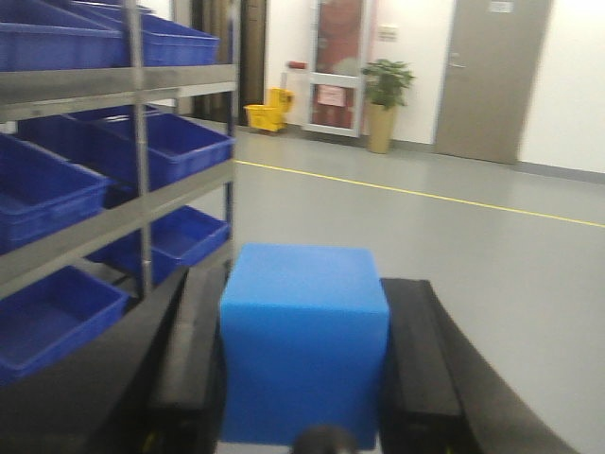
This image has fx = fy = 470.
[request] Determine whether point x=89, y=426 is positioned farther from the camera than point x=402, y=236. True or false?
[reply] False.
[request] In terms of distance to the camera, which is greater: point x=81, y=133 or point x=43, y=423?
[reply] Point x=81, y=133.
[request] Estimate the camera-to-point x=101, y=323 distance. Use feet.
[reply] 4.7ft.
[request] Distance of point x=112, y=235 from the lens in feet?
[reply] 4.8ft.
